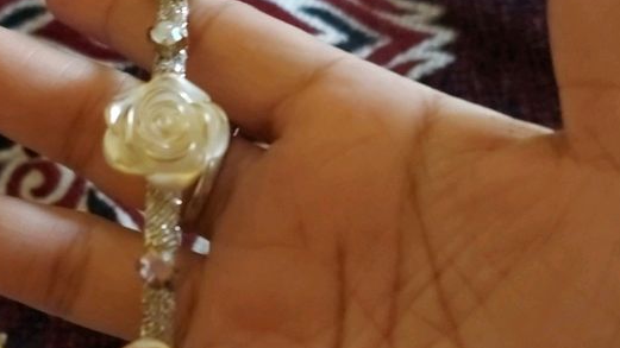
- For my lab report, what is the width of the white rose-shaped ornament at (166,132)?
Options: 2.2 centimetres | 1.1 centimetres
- 2.2 centimetres
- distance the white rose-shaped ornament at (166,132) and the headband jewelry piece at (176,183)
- 0.9 centimetres
